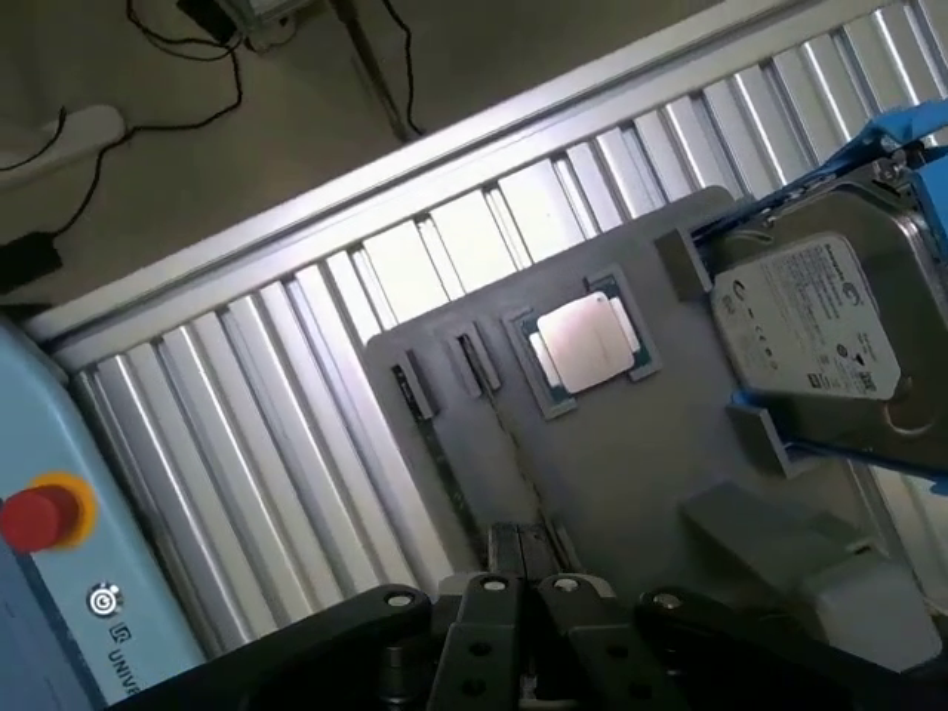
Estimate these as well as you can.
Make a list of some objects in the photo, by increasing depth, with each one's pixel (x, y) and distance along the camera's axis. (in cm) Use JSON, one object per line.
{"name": "silver computer processor", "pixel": [828, 305], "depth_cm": 20.0}
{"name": "grey plastic block", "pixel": [773, 544], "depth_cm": 21.5}
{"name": "grey plastic block", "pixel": [756, 428], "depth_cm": 27.4}
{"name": "grey plastic block", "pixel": [691, 280], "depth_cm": 27.4}
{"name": "grey plastic block", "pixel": [454, 336], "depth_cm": 28.2}
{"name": "grey plastic block", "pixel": [409, 378], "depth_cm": 28.4}

